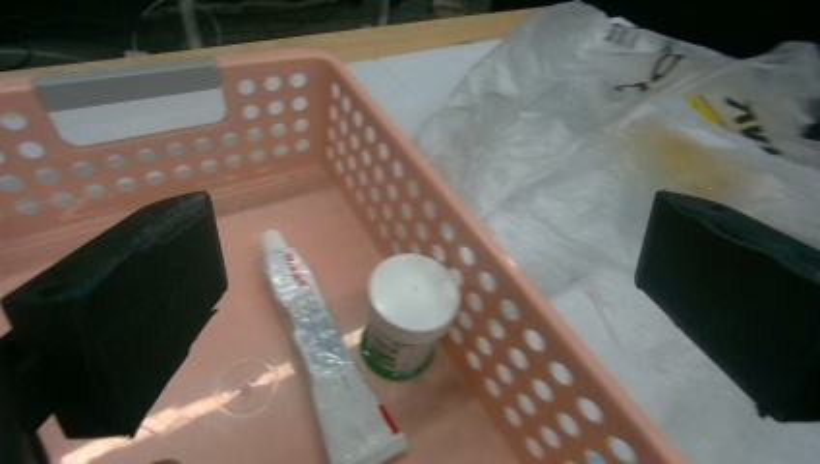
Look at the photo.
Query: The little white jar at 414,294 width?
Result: 34 mm
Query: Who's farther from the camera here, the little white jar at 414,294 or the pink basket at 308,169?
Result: the pink basket
